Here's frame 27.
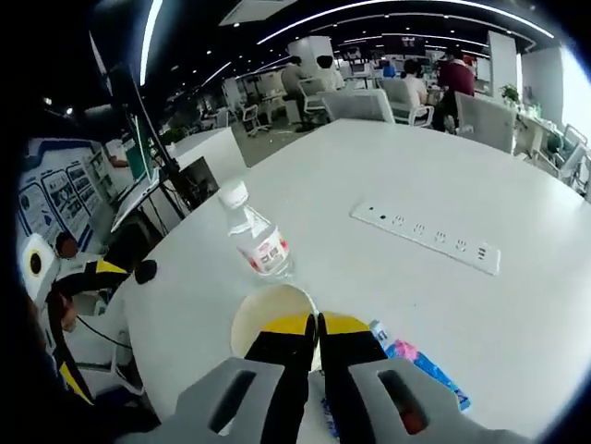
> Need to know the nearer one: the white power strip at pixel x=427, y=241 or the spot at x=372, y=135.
white power strip at pixel x=427, y=241
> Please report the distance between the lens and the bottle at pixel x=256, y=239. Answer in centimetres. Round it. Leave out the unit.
23
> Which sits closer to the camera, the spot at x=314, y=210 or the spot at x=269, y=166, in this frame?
spot at x=314, y=210
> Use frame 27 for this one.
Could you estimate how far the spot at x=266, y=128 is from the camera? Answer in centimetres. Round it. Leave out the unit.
389
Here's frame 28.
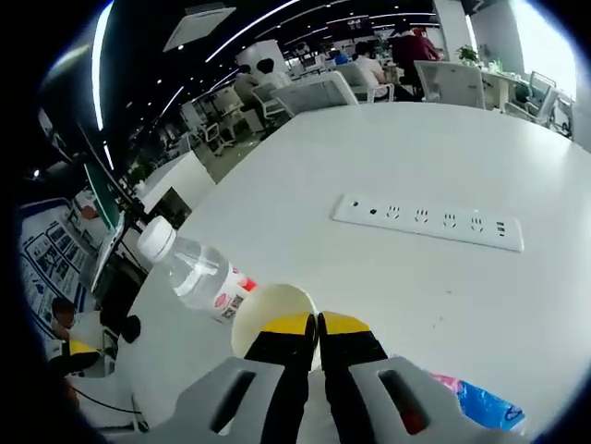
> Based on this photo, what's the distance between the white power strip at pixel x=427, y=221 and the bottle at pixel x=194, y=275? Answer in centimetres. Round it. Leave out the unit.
29
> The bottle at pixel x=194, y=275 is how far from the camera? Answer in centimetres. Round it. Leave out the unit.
13
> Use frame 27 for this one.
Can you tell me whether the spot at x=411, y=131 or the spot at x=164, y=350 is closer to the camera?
spot at x=164, y=350
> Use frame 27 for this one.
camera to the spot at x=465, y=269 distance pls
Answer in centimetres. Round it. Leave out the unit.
24
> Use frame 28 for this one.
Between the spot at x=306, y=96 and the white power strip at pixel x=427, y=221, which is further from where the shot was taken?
spot at x=306, y=96
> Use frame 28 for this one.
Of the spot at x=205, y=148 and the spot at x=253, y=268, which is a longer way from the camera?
spot at x=205, y=148
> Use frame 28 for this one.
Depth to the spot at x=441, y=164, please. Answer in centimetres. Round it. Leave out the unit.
31
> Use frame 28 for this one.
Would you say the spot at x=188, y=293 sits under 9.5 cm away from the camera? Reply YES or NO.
NO
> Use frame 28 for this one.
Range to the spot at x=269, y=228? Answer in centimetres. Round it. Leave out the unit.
36
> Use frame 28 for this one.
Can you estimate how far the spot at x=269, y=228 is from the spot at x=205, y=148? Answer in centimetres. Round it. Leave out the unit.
407
